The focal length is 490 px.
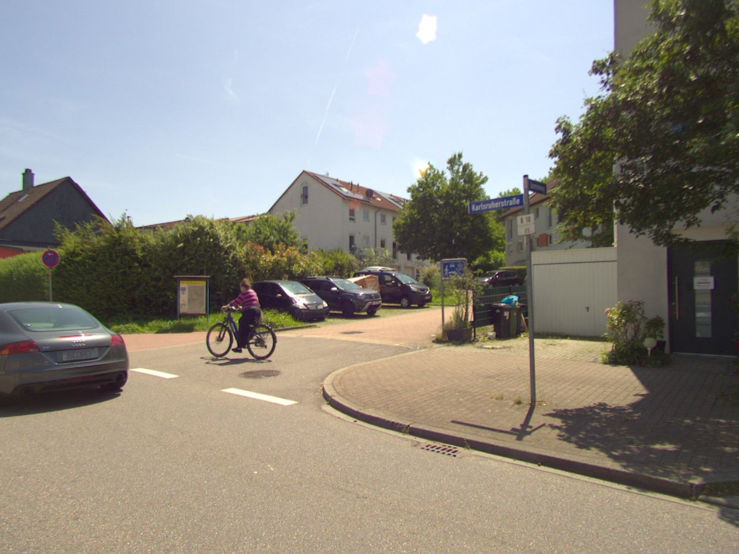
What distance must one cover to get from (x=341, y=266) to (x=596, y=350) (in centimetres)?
1652

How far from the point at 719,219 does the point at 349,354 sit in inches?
291

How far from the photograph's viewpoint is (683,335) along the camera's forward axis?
973 cm

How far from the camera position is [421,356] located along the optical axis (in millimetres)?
10092

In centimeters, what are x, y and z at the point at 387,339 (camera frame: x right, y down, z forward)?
(45, 161, 1291)

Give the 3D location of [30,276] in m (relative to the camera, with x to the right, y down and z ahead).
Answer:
(-14.44, -0.04, 19.73)

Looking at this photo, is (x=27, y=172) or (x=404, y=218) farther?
(x=404, y=218)

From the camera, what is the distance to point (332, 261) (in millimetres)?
25935

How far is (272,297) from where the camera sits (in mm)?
10171

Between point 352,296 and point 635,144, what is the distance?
14.2 metres

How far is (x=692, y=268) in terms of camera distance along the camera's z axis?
31.7 feet

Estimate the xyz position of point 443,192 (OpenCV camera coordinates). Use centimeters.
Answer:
(633, -714, 4293)

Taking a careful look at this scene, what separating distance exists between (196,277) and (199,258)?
0.75 metres

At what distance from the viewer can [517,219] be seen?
51.5m

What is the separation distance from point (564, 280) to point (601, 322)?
1.47 m

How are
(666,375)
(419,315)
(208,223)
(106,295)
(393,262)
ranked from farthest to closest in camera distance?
(393,262) > (419,315) > (208,223) > (106,295) > (666,375)

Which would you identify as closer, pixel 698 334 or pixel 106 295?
pixel 698 334

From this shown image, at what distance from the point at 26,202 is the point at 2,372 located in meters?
35.0

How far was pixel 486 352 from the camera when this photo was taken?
10504mm

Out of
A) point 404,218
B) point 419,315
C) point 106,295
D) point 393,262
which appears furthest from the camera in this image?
point 393,262

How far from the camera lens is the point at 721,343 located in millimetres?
9355

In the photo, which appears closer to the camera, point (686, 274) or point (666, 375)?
point (666, 375)

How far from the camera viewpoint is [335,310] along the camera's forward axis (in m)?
20.5
